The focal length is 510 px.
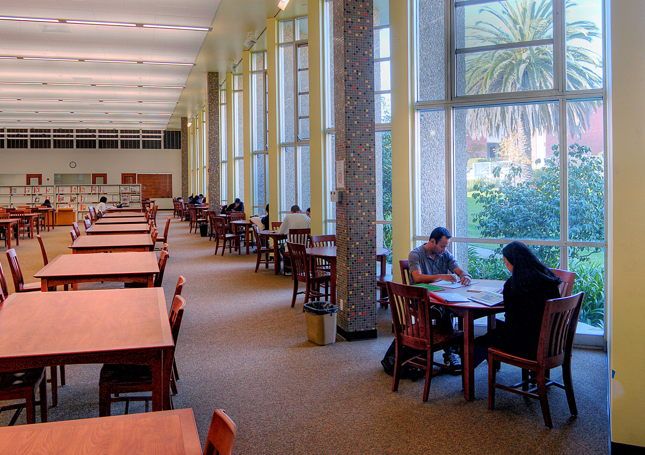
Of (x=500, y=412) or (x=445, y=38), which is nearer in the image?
(x=500, y=412)

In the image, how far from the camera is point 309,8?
24.5ft

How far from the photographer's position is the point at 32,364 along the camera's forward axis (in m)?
2.15

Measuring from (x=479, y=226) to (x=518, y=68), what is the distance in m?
1.58

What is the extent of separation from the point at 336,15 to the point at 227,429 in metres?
4.44

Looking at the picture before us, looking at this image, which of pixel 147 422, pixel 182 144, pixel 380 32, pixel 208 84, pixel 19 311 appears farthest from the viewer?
pixel 182 144

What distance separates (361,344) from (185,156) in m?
24.0

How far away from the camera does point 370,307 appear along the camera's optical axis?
484 cm

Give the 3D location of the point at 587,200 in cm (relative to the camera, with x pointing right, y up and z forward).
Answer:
(240, 24, 458)

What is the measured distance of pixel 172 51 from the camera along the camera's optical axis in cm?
1159

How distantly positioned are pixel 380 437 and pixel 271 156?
767 cm

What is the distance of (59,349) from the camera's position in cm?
220

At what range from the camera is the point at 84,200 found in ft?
69.8

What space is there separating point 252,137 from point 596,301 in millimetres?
8993

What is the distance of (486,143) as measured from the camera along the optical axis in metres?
5.08

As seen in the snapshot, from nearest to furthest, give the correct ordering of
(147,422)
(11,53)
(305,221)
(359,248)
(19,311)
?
(147,422), (19,311), (359,248), (305,221), (11,53)

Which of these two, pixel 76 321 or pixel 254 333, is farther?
pixel 254 333

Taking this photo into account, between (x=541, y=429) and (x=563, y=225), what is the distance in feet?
7.34

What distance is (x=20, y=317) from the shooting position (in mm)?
2716

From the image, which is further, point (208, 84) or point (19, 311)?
point (208, 84)

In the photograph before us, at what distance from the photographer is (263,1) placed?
886 centimetres

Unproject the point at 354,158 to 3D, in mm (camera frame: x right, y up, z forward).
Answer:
(306, 652, 4790)

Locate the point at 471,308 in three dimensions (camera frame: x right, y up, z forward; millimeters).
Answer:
(981, -533, 3353)
